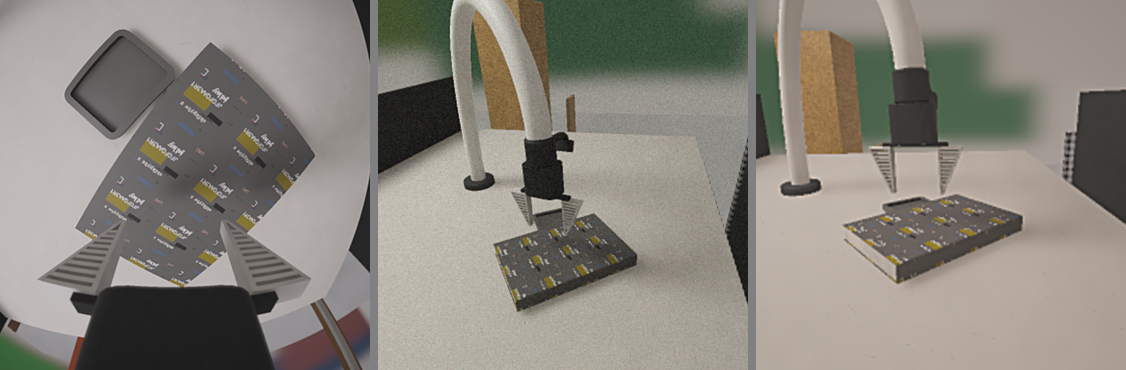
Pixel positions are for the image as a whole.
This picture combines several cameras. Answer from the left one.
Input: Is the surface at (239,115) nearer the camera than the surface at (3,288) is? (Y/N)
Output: Y
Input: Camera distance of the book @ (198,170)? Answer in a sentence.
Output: It's about 0.172 m away.
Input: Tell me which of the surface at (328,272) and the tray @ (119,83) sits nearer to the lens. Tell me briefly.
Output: Closer: the tray @ (119,83)
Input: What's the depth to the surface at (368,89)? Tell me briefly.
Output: Somewhere near 0.169 m.
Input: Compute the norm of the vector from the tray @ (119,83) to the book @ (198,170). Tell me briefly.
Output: Looks like 0.112 m.
